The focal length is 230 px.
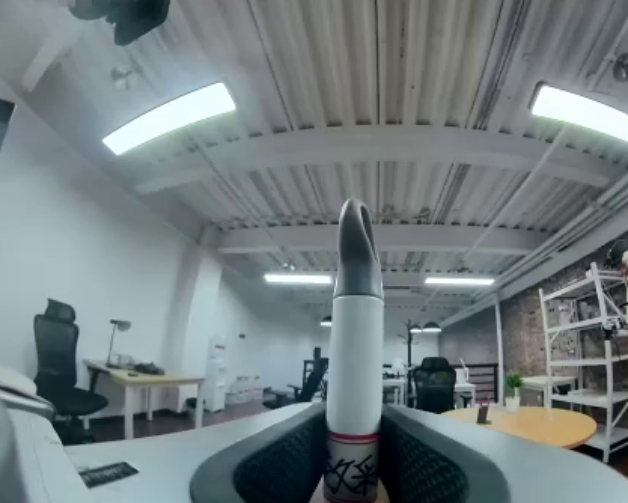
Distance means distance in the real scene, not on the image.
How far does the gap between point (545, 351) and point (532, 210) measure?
13.025 feet

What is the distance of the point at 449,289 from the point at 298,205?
6623mm

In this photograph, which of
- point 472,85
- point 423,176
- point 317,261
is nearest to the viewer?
point 472,85

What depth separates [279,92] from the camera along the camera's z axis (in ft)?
9.452

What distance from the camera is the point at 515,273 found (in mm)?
5123

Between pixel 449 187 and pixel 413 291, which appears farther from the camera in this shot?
pixel 413 291

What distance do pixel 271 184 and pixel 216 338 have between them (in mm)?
4618

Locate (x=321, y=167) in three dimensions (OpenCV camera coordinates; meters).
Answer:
(0.110, -1.499, 4.055)

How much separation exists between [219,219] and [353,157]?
4213 millimetres

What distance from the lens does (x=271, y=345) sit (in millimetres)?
9456

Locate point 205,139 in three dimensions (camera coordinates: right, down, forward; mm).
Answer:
(-1857, -1913, 3677)

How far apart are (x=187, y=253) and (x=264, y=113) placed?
4.341m

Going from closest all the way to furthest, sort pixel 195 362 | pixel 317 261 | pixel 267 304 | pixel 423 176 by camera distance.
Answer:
pixel 423 176 → pixel 195 362 → pixel 317 261 → pixel 267 304

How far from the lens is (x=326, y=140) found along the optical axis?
316.0 centimetres

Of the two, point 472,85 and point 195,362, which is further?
point 195,362

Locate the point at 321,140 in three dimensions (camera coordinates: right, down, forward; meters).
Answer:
(0.075, -1.584, 3.178)

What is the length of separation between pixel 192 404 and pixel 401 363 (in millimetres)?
5652

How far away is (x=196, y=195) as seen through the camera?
203.20 inches

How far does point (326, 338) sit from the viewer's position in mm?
9587

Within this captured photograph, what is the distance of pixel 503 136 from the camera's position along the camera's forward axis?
2551 mm

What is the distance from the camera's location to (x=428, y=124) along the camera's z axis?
9.414 ft

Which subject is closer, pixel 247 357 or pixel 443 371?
pixel 443 371

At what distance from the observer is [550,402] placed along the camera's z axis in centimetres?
244.0
